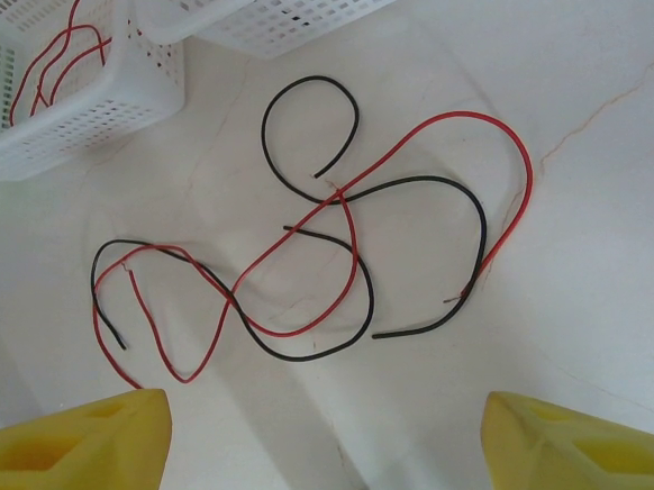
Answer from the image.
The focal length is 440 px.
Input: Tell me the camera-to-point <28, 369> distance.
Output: The camera is 47.3 cm from point <28, 369>.
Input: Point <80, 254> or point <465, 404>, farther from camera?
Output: Point <80, 254>, it's more distant.
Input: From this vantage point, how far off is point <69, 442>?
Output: It's about 7.0 cm away.
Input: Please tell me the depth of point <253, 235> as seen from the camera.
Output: Point <253, 235> sits about 36.0 cm away.
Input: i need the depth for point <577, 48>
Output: Close to 27.0 cm.
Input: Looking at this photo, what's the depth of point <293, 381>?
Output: Roughly 32.2 cm.
